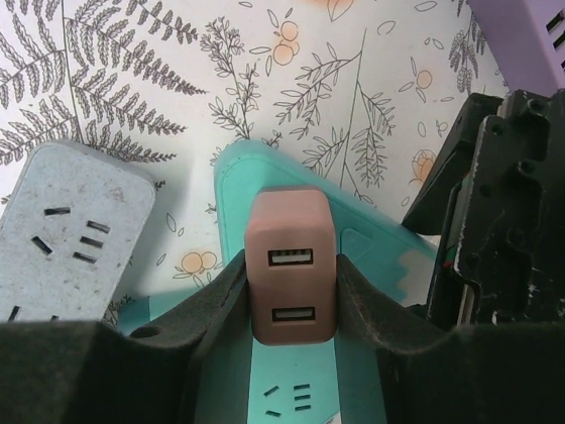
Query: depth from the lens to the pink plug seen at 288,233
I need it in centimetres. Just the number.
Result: 11.3
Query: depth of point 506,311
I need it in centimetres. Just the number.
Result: 8.8
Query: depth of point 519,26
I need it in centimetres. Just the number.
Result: 18.7
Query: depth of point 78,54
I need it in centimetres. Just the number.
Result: 15.7
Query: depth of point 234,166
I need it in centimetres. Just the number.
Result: 15.1
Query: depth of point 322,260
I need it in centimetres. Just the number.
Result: 11.5
